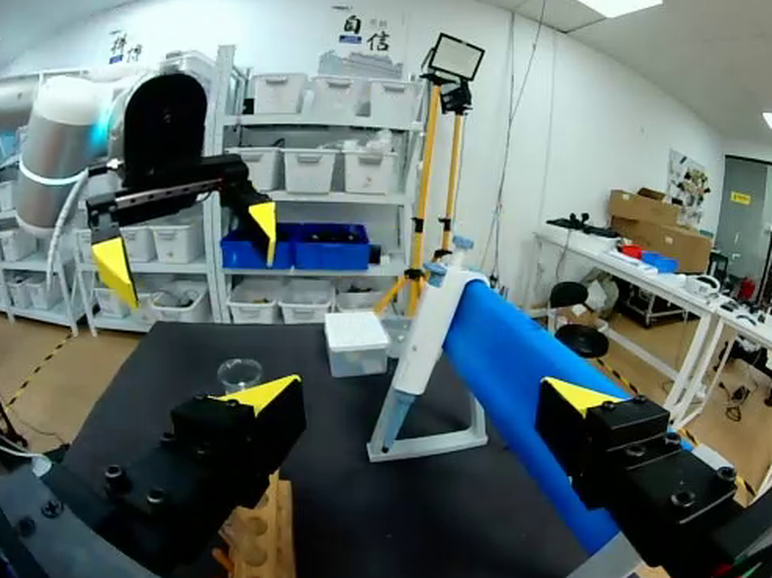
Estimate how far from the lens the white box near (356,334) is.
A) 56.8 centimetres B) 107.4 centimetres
A)
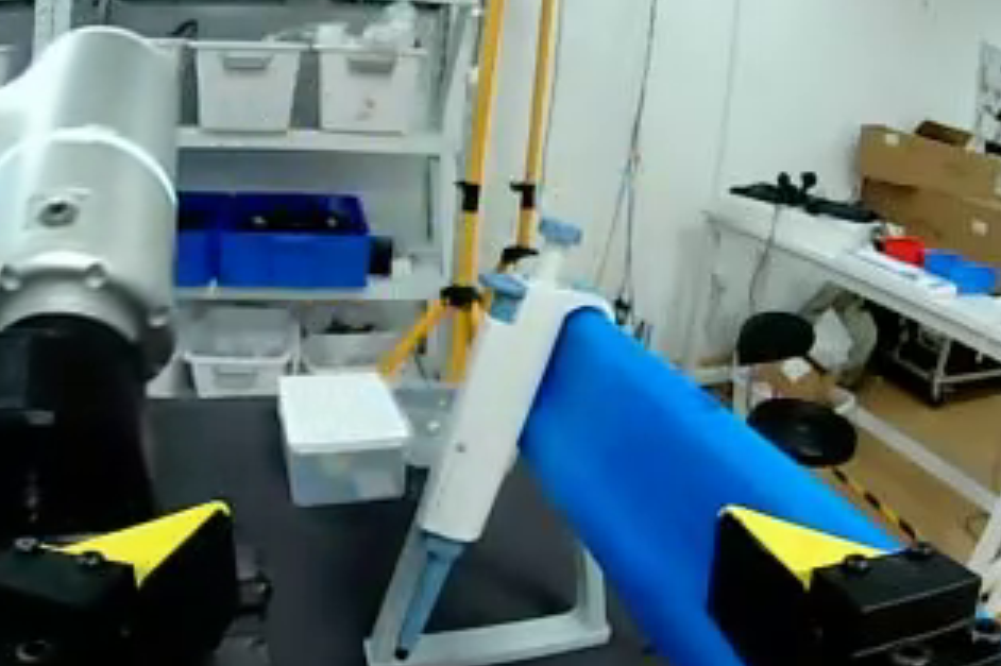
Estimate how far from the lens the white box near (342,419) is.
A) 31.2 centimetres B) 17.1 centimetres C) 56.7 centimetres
C)
